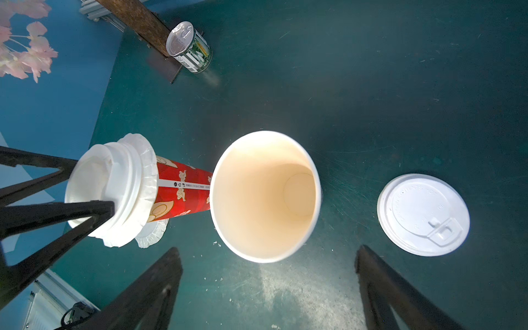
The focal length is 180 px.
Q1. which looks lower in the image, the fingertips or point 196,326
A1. point 196,326

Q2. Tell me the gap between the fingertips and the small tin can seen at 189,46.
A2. 0.410 meters

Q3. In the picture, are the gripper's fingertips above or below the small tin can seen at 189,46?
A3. below

